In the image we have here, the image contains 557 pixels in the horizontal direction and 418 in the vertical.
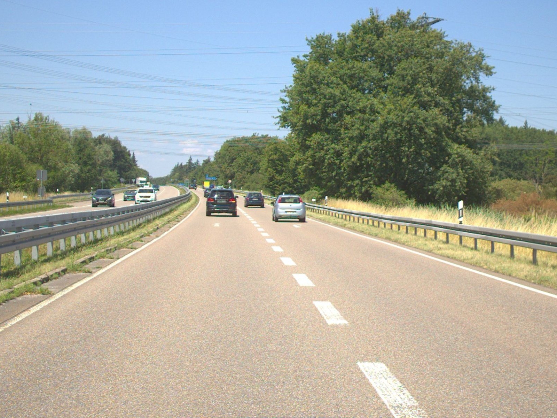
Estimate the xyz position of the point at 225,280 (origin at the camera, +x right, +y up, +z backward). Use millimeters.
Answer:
(-920, -1238, -20843)

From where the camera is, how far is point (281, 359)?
10913 mm

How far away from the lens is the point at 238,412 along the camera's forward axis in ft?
27.3

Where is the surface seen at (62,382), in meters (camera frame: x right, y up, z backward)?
(-1.73, -1.38, -9.59)

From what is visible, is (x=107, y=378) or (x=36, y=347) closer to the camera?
(x=107, y=378)

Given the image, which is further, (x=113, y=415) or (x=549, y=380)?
(x=549, y=380)

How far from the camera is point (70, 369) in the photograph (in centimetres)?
1030

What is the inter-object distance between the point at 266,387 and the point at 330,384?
51 cm

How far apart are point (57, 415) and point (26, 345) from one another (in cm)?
372

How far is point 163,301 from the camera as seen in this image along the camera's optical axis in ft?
54.9

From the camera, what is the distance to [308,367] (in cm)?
1049

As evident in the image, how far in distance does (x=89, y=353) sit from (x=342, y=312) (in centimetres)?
473

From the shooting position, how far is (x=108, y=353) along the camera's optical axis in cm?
1137

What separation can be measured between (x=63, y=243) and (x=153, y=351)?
15979mm

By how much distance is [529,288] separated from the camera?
1976 centimetres

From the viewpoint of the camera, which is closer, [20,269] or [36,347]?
[36,347]

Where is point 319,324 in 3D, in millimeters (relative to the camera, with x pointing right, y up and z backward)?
(475, -1345, -13966)

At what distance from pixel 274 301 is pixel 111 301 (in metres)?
2.26

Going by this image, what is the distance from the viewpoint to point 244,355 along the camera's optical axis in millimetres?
11215

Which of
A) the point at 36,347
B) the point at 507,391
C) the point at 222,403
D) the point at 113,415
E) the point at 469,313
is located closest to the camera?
the point at 113,415

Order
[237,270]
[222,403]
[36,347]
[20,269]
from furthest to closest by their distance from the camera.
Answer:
[237,270], [20,269], [36,347], [222,403]

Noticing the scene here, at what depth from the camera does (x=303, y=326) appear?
13.7 metres

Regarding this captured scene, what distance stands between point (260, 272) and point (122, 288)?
4.71 metres
